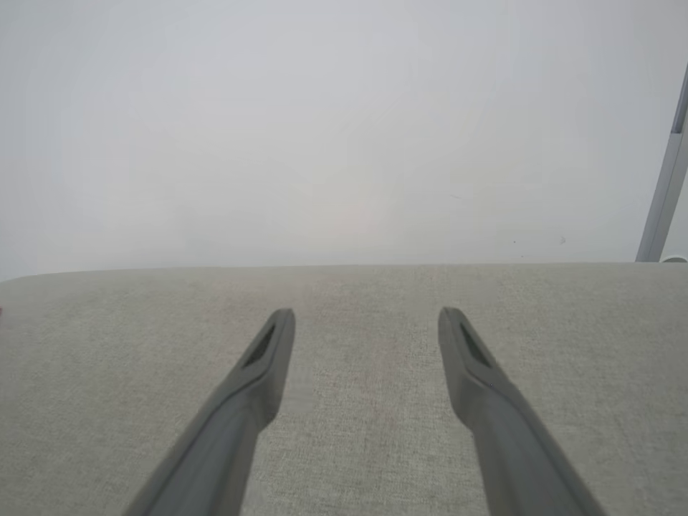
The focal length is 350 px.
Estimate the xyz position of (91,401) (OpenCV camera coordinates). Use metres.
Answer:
(-0.178, 0.101, 0.249)

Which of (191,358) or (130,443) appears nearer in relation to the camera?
(130,443)

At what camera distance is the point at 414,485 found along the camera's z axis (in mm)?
170

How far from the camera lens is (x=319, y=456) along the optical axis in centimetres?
19.0

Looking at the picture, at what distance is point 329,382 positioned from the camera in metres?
0.234

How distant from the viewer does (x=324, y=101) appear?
17.95 inches

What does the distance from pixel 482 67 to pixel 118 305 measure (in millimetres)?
481

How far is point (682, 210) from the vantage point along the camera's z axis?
1.574 ft

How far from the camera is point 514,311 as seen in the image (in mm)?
274

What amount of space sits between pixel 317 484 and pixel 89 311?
0.316 m

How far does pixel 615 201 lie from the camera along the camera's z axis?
442 millimetres

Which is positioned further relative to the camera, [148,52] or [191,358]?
[148,52]

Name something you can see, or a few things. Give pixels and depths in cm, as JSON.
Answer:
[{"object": "slim grey upright strip", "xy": [681, 144], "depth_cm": 44.2}, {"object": "pale blank wall", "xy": [330, 144], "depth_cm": 48.1}]

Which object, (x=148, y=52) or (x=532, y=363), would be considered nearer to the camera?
(x=532, y=363)

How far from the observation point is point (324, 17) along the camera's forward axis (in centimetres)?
41.1

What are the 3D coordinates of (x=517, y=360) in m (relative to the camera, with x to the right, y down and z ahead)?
(0.114, 0.068, 0.227)

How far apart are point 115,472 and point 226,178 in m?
0.415

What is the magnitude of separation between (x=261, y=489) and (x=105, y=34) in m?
0.570
